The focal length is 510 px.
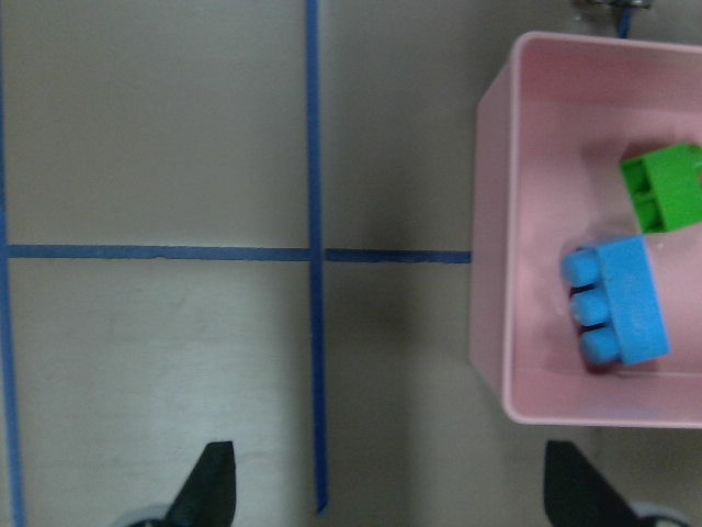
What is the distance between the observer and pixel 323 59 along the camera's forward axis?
39.7 cm

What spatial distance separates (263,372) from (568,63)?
0.315 m

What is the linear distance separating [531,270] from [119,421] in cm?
35.0

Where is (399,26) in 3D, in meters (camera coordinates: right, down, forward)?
(0.036, -0.187, 0.399)

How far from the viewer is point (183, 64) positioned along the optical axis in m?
0.391

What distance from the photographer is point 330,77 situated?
15.67 inches

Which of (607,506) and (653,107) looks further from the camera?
(653,107)

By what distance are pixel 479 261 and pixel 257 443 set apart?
22.7 cm

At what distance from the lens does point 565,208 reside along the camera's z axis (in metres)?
0.413

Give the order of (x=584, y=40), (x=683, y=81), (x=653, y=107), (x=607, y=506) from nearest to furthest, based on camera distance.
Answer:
1. (x=607, y=506)
2. (x=584, y=40)
3. (x=683, y=81)
4. (x=653, y=107)

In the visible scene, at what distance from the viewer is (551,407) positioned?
1.086ft

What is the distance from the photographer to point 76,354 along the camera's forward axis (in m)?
0.396

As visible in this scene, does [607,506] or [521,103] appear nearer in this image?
[607,506]

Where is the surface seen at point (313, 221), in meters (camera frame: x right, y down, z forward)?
(-0.032, -0.035, 0.402)

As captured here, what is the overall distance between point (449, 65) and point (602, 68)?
113mm

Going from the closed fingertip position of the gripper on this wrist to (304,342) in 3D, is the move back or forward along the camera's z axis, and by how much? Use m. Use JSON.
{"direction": "forward", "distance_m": 0.247}

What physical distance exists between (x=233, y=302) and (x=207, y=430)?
0.105 meters

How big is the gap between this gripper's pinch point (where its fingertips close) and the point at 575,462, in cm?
5.4

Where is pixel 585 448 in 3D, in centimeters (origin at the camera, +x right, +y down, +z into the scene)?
(19.4, 15.4, 42.7)

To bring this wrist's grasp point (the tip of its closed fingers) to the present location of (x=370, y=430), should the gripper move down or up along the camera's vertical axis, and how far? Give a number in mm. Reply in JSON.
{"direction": "down", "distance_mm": 77}

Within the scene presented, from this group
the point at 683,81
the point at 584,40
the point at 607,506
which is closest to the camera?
the point at 607,506

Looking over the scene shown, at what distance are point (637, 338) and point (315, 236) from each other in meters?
0.259

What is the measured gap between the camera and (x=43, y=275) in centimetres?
39.2

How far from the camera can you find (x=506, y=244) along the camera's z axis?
1.026ft

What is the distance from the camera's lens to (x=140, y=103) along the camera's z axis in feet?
1.280

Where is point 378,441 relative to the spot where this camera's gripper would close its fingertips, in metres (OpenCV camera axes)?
(0.008, 0.086, 0.255)
